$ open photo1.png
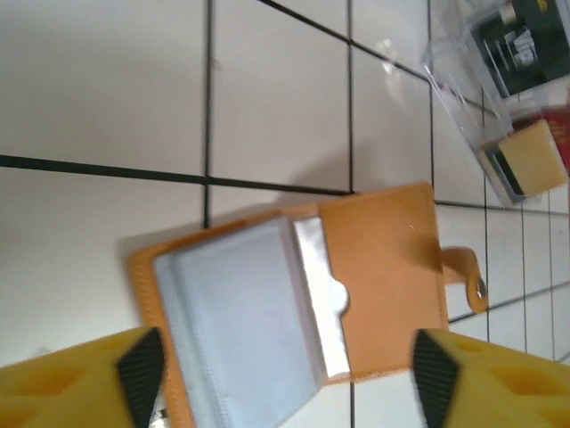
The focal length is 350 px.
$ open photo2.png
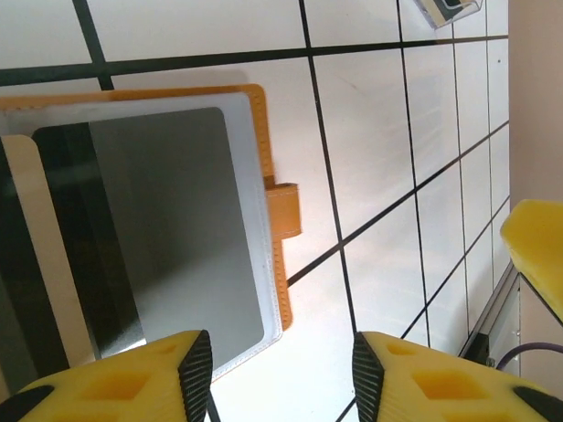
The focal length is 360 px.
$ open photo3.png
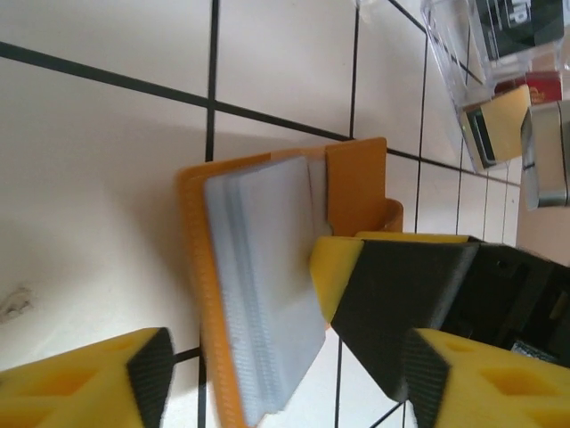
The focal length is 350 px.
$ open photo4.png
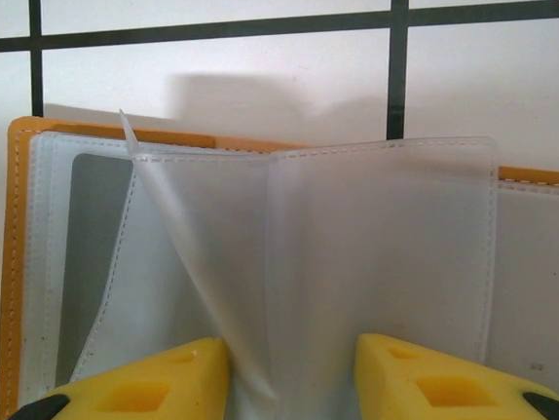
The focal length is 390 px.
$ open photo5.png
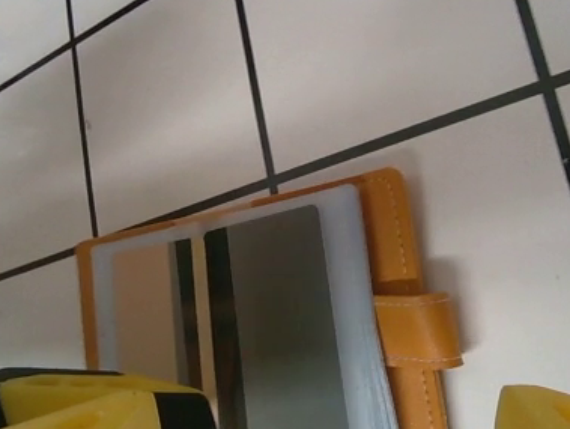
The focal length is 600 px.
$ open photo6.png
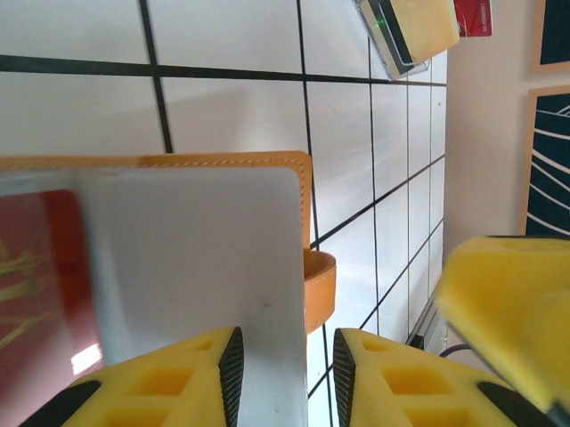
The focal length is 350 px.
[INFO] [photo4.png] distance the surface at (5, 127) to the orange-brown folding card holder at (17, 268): 1.7 inches
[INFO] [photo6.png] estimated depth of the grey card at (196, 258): 3.7 inches
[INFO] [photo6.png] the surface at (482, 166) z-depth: 21.9 inches
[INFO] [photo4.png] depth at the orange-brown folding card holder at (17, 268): 4.2 inches
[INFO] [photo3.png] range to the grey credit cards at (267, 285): 5.1 inches
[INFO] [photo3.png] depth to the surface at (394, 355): 4.8 inches
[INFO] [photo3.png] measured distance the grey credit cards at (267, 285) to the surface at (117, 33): 3.9 inches
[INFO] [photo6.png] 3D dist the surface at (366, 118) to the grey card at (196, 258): 8.8 inches
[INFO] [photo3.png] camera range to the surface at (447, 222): 13.3 inches
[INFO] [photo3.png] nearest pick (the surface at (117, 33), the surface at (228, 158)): the surface at (117, 33)
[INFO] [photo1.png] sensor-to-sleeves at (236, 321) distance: 6.2 inches
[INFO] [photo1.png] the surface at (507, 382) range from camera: 2.7 inches
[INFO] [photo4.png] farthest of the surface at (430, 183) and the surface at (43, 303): the surface at (43, 303)
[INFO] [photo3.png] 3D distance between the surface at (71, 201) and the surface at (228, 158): 2.3 inches
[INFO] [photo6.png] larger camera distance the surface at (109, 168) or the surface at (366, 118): the surface at (366, 118)
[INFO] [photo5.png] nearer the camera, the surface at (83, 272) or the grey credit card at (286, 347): the grey credit card at (286, 347)
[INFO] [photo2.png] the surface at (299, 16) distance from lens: 6.5 inches
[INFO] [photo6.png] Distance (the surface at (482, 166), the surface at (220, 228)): 22.7 inches
